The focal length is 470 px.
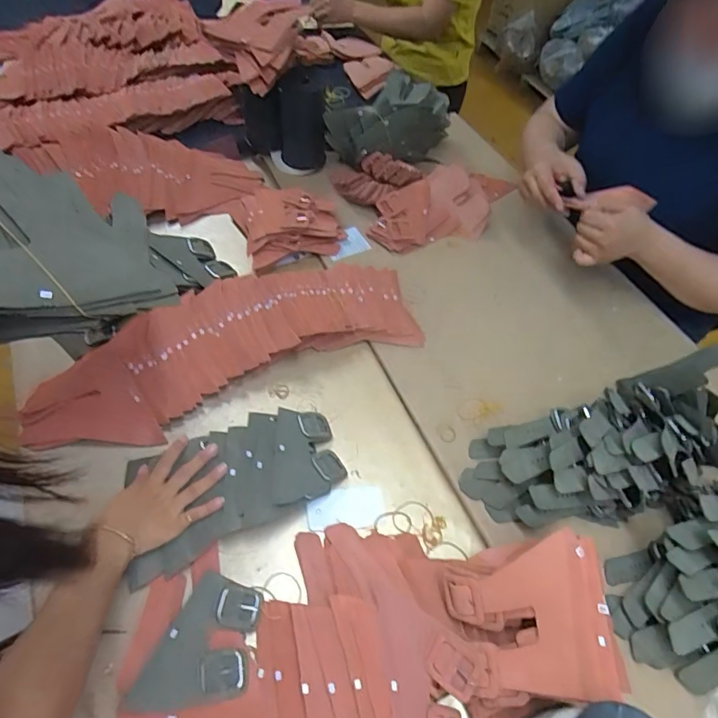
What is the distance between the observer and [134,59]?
107.1 cm

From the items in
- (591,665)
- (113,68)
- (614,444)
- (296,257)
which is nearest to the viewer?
(591,665)

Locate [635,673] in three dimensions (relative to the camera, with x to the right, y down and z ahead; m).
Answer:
(0.317, 0.360, 0.538)

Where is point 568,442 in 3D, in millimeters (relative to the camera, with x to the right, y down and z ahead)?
(265, 106, 595)

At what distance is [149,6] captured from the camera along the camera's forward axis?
1.203 m

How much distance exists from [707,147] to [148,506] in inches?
35.55

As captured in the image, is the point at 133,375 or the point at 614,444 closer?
the point at 614,444

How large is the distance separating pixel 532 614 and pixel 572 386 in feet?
1.265

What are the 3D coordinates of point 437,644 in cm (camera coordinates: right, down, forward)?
(8.2, 29.5, 48.6)

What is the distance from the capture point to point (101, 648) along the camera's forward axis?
520mm

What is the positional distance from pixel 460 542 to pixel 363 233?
0.581 metres

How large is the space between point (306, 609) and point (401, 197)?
2.424 feet

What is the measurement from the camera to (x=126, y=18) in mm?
1175

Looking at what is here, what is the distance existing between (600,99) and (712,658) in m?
0.875

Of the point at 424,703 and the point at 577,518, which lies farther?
the point at 577,518

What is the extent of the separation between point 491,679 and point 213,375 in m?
0.506

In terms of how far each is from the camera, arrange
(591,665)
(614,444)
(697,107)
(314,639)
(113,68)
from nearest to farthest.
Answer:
(591,665), (314,639), (614,444), (697,107), (113,68)

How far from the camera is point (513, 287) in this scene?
86.0 cm

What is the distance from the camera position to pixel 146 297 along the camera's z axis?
405 millimetres

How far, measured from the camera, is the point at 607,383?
2.463 ft

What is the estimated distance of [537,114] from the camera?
3.034ft

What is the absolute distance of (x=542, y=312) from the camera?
2.737 ft

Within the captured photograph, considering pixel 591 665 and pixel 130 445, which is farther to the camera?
pixel 130 445
